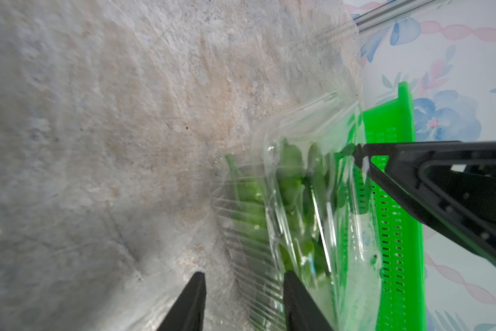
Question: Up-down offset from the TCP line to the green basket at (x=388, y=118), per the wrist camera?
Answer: 16 mm up

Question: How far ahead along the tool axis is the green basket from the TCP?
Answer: 192 mm

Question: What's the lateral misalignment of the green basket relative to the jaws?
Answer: 180 mm to the right

